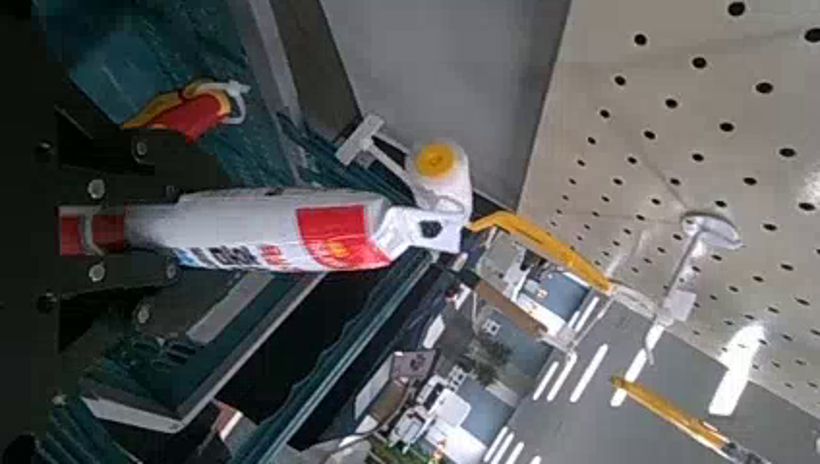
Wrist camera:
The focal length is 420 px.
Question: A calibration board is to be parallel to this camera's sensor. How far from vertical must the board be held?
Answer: 13°

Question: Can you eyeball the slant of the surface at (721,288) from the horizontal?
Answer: 3°

